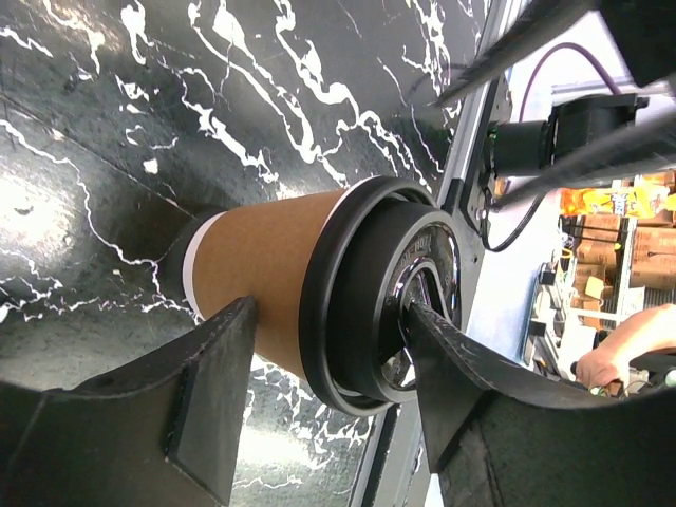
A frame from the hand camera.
Along the camera's viewing axis, the takeout coffee at (265, 265) is 0.136 metres out.
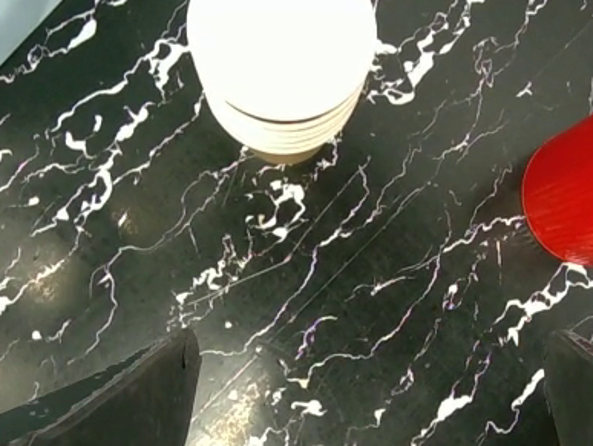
Along the camera's viewing axis, pixel (58, 307) is 0.425 metres out.
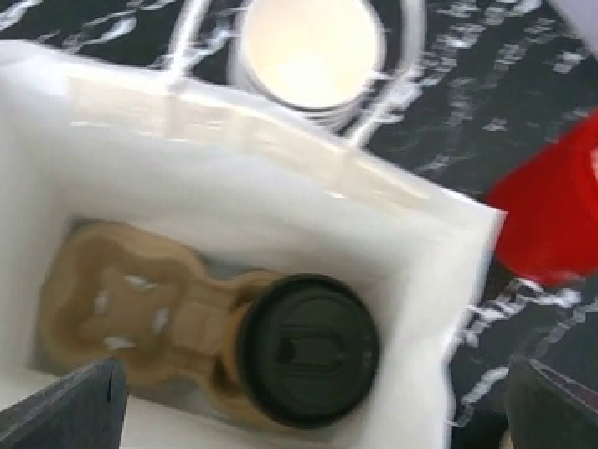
Along the camera's viewing axis, the cardboard carrier at (139, 309) is 0.487 metres out.
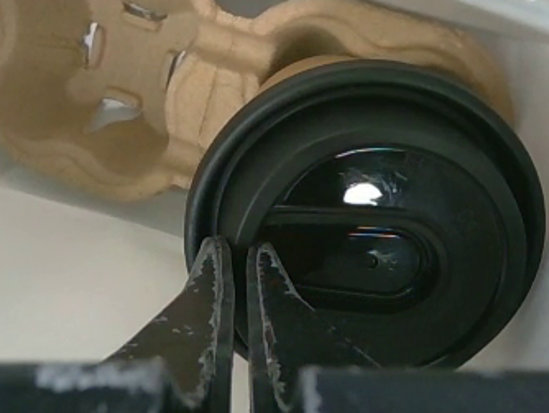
Along the camera's viewing axis, pixel (25, 58) is 0.280 metres out.
